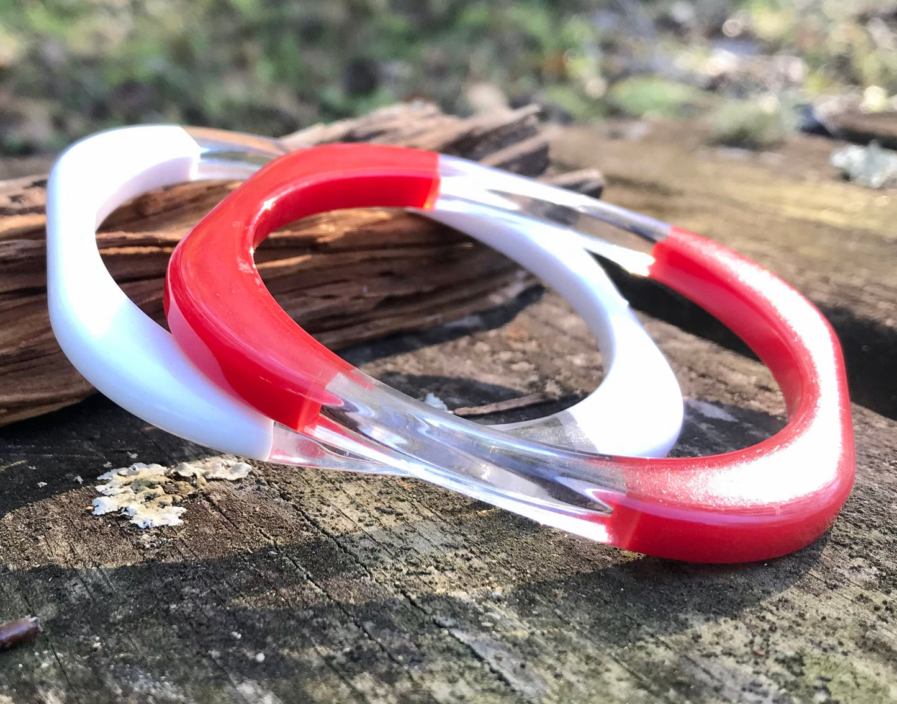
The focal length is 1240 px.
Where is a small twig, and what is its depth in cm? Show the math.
Pixel: (505, 404)
Opposite edges: (453, 412), (555, 396)
Span in the image = sqrt((555 - 453)^2 + (412 - 396)^2) = 103 px
Real span ≈ 1.4 cm
Depth = focal length * real span / span in the image = 1240 * 1.4 / 103 = 16.9 cm
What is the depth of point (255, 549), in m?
0.132
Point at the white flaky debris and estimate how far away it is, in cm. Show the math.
Pixel: (161, 489)
Opposite edges: (92, 505), (250, 467)
Span in the image = sqrt((250 - 92)^2 + (505 - 467)^2) = 163 px
Real span ≈ 1.8 cm
Depth = focal length * real span / span in the image = 1240 * 1.8 / 163 = 13.7 cm
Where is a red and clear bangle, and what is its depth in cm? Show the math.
Pixel: (505, 462)
Opposite edges: (171, 257), (850, 472)
Span in the image = sqrt((850 - 171)^2 + (472 - 257)^2) = 712 px
Real span ≈ 7.5 cm
Depth = focal length * real span / span in the image = 1240 * 7.5 / 712 = 13.1 cm
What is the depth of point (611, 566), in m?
0.132
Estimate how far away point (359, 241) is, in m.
0.177
